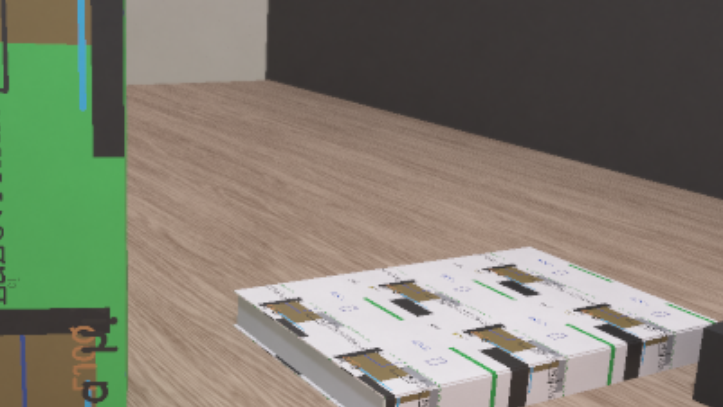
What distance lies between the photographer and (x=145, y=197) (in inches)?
33.39

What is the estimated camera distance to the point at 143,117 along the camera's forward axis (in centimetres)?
123.3

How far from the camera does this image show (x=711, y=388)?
501 millimetres

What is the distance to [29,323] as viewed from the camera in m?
0.417

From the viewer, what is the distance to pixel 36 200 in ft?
1.329
